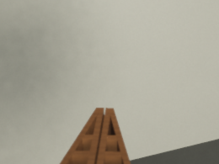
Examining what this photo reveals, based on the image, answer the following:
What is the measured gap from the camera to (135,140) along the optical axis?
422mm

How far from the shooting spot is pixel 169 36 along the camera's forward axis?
0.363 meters

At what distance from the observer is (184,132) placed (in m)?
0.423

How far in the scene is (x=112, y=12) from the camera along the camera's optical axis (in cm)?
34.5

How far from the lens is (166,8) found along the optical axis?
1.143 feet

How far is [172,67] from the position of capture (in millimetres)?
380

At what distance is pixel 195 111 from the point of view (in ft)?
1.347

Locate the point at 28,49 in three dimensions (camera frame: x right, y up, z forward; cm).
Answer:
(-9.3, 3.8, 35.6)

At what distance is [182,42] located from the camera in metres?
0.367

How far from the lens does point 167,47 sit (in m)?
0.369
